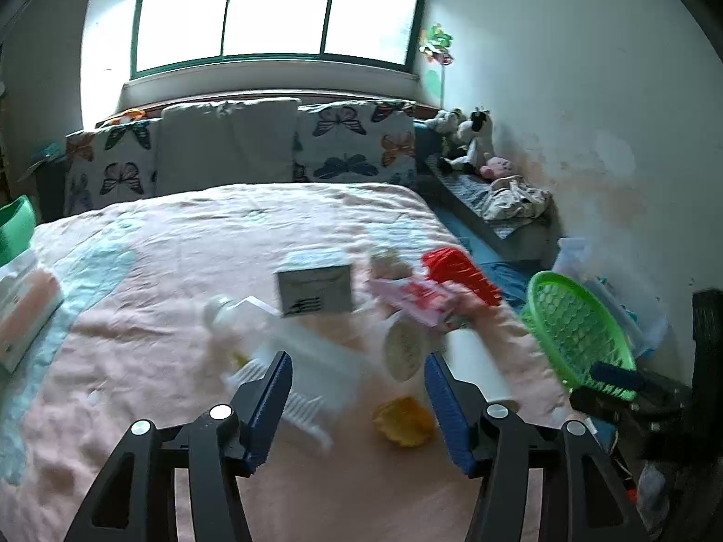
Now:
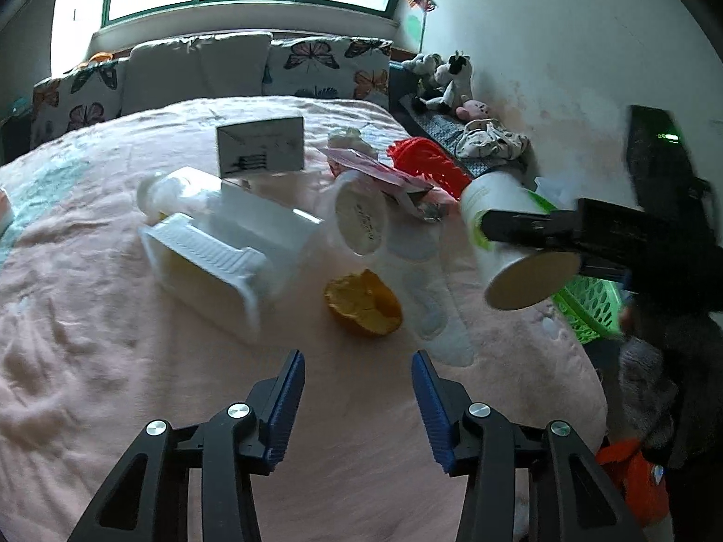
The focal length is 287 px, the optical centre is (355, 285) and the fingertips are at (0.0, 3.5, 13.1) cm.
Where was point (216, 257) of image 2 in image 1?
[295, 408]
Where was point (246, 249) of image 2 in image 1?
[318, 399]
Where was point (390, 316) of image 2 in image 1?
[425, 433]
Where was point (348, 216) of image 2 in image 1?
[394, 351]
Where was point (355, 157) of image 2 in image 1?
[398, 291]
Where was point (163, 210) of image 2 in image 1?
[228, 334]
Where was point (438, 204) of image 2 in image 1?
[468, 310]
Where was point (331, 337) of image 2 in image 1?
[379, 449]
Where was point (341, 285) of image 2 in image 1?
[387, 409]
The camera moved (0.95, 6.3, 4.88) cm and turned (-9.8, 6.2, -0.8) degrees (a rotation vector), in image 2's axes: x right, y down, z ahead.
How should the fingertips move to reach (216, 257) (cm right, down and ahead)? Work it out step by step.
In image 1: (295, 408)
Lens distortion: too large to triangulate
Depth by eye ≈ 12.8 cm
Right of the camera ≈ -6.8 cm
Down from the camera ≈ -1.4 cm
Offset = (right, down, depth) − fingertips = (-6.8, -1.4, 12.8) − (0.0, 3.5, 13.1) = (-6.8, -4.9, -0.3) cm
Between the fingers? no
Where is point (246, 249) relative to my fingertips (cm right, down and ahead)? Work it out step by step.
In image 1: (318, 399)
Lens distortion: too large to triangulate
Depth by eye ≈ 13.8 cm
Right of the camera ≈ -5.6 cm
Down from the camera ≈ -1.8 cm
Offset = (right, down, depth) − fingertips = (-5.6, -1.8, 13.8) − (0.0, 3.5, 13.1) = (-5.6, -5.3, 0.7) cm
Between the fingers? no
